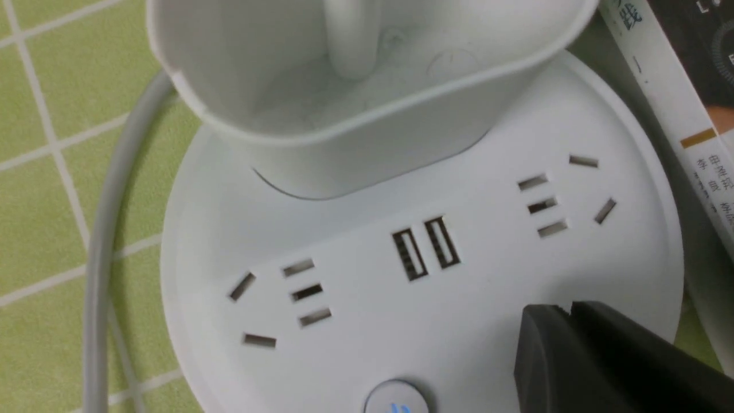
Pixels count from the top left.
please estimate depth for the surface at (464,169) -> Looks like 13.1cm.
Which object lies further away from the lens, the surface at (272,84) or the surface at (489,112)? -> The surface at (272,84) is farther.
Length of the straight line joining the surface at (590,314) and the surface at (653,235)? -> Close to 3.8cm.
